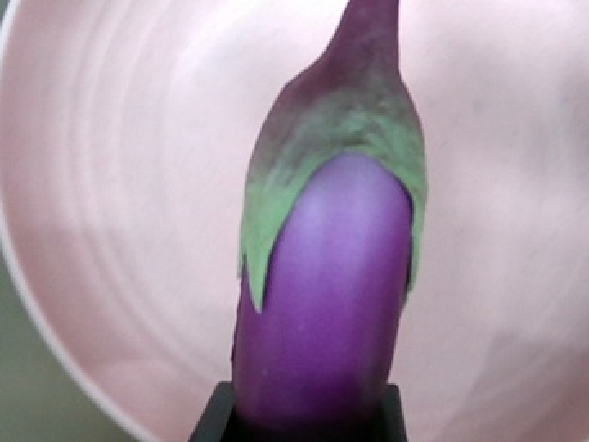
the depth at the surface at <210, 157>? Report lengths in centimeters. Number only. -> 19.2
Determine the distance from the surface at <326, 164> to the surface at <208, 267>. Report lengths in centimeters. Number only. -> 10.2
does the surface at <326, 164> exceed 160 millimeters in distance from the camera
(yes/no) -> No
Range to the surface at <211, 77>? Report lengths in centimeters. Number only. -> 18.4
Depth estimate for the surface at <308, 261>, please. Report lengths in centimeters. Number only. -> 11.1
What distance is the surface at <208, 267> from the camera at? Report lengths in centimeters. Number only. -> 20.2
